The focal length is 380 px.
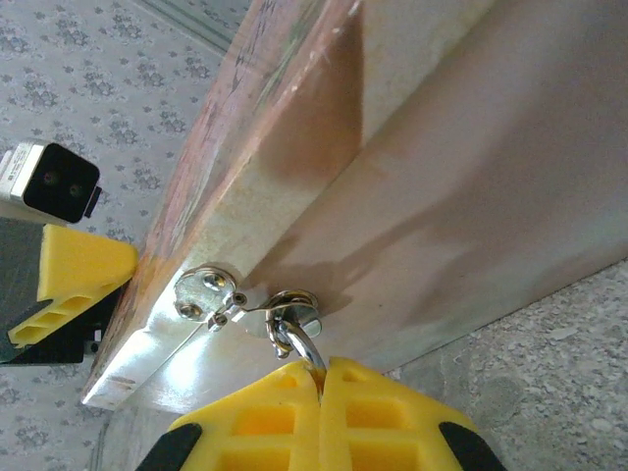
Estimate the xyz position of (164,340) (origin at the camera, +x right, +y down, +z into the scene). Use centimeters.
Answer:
(-4.6, 3.1, 11.5)

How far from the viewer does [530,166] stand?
0.065 meters

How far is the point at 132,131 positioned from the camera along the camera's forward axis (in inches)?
26.54

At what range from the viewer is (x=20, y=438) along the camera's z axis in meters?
0.615

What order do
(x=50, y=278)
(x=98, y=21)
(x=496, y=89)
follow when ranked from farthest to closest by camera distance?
(x=98, y=21), (x=50, y=278), (x=496, y=89)

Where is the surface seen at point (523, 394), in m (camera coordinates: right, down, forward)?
(0.052, 0.040, 0.095)

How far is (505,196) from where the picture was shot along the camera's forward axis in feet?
0.231

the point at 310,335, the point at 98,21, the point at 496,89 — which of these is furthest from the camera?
the point at 98,21

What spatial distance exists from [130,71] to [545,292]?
754 millimetres

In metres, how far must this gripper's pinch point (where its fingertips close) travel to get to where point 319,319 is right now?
0.015

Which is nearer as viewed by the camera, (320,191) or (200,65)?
(320,191)

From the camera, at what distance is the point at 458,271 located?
0.088 metres

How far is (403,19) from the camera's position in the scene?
48 mm

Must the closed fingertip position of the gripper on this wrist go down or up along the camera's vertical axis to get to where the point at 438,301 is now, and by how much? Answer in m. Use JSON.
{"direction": "up", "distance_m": 0.019}

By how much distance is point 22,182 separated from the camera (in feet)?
0.720

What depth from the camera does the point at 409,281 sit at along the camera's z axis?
0.296 feet

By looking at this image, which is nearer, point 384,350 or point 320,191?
point 320,191

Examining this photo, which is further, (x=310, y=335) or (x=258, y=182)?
(x=310, y=335)

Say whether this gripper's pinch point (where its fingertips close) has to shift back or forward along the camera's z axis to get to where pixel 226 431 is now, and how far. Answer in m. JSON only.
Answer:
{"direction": "back", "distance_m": 0.031}

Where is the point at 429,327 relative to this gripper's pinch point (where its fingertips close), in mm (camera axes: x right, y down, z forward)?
(32, -9, 17)

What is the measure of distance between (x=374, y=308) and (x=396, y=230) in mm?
30

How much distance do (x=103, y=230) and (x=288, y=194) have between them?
690 millimetres

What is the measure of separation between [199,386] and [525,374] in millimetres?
112

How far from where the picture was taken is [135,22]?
2.198ft

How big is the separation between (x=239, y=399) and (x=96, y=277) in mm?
127

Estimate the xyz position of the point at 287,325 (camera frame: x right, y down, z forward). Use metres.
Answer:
(-0.007, 0.021, 0.091)

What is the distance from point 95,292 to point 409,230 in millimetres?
155
